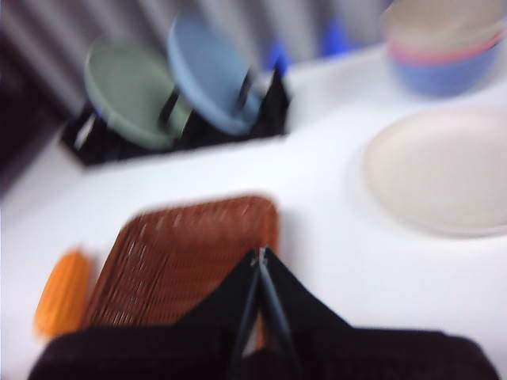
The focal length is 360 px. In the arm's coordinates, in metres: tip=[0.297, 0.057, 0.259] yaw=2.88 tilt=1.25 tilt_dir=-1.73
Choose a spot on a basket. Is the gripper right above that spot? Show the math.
Basket: pixel (191, 253)
Spot straight below the gripper: below the picture
Gap right in the picture ~ -0.147 m
Gap up in the picture ~ 0.209 m
Picture right, in the arm's axes = (cos(yaw), sin(yaw)) = (cos(2.88), sin(2.88)) = (-0.966, 0.259)
Picture up, in the arm's axes = (-sin(yaw), cos(yaw)) = (-0.259, -0.966)
Move = gap right * picture right + gap up * picture up = -0.147 * (-0.966, 0.259) + 0.209 * (-0.259, -0.966) = (0.088, -0.240) m
Goal = tip + move = (0.297, 0.057) + (0.088, -0.240) = (0.385, -0.183) m
Distance to move = sqrt(0.088**2 + (-0.240)**2) = 0.256 m
Lined up (within 0.02 m)? 0.256 >= 0.02, so no
